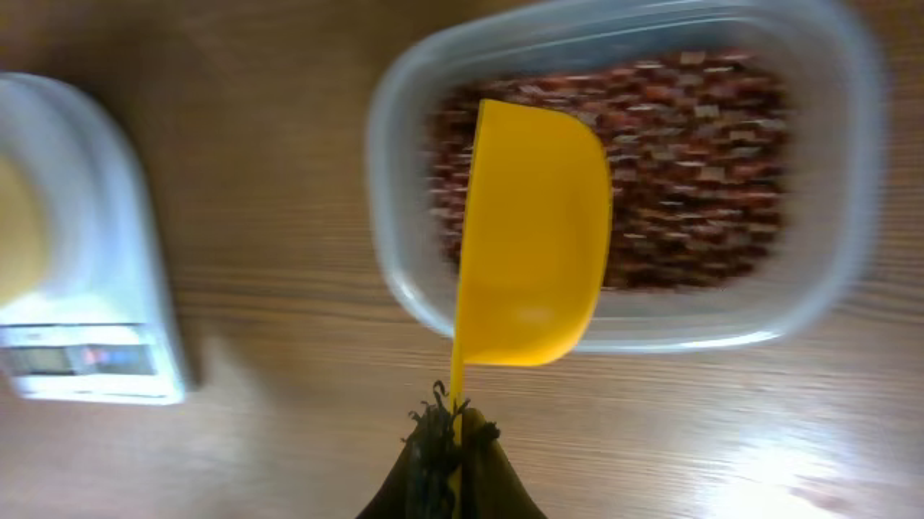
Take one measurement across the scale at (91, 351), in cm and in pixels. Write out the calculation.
Real span ~ 21.1 cm
Edge pixels: (93, 101), (93, 401)
Span in pixels = 401 - 101 = 300 px
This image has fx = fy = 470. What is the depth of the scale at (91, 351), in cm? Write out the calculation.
Distance = focal length * real span / span in pixels = 470 * 21.1 / 300 = 33.1 cm
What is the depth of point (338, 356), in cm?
28.9
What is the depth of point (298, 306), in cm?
29.1
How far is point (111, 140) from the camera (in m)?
0.287
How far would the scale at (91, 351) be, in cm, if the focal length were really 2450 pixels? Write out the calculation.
Distance = focal length * real span / span in pixels = 2450 * 21.1 / 300 = 172.3 cm
